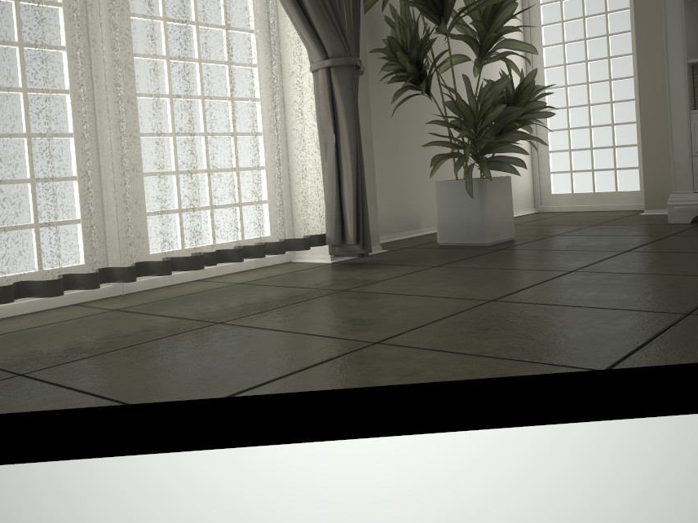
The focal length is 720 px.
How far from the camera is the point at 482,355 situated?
165 cm

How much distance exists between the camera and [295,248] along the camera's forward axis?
328 cm

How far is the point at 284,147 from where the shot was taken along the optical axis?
3247 millimetres

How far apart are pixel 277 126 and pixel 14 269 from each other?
1.24m

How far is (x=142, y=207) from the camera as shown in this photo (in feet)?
8.94

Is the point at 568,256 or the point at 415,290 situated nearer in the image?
the point at 415,290

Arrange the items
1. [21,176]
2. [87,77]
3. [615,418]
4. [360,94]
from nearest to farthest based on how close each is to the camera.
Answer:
1. [615,418]
2. [21,176]
3. [87,77]
4. [360,94]

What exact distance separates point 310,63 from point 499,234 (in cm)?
138

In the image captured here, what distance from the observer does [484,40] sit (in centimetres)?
393

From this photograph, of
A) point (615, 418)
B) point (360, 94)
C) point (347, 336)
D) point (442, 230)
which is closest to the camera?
point (615, 418)

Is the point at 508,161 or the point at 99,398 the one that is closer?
the point at 99,398

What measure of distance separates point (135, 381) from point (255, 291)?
119cm

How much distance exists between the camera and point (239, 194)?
2.96 meters

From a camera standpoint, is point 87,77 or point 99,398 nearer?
point 99,398

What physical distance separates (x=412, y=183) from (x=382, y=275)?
1.71 m

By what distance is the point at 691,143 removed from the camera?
411cm

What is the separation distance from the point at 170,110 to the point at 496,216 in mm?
1875

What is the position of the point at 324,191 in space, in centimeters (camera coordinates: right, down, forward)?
(-11, -33, 336)

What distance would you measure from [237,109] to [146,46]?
1.71 feet

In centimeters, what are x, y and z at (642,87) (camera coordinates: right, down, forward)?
(202, -119, 485)

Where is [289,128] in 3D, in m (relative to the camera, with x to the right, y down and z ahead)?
(-0.27, -0.60, 3.23)

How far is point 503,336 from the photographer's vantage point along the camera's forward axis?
180 cm

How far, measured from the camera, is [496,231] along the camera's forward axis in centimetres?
385
